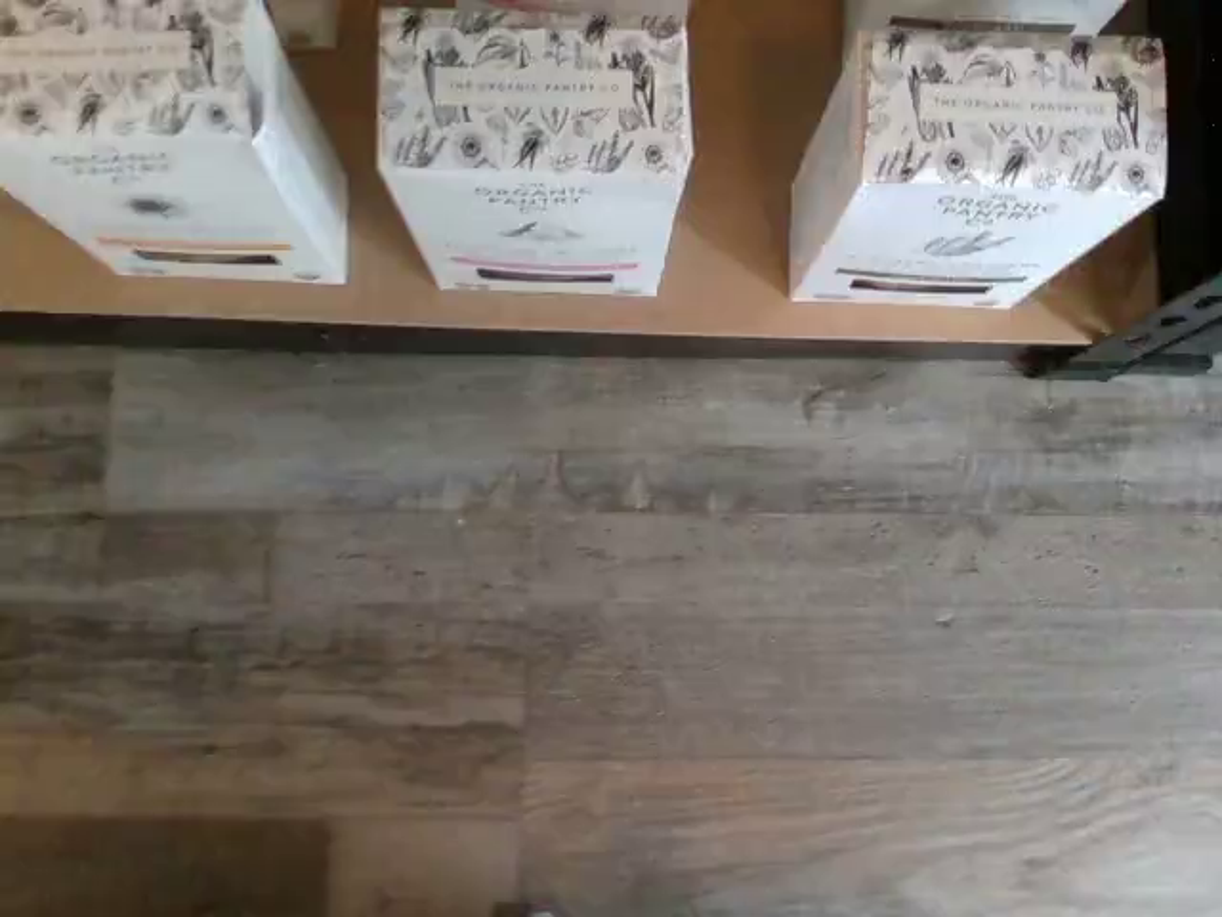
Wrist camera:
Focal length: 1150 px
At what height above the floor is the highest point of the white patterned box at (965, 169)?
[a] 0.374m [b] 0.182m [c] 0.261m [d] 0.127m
c

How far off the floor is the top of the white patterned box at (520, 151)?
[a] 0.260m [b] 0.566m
a

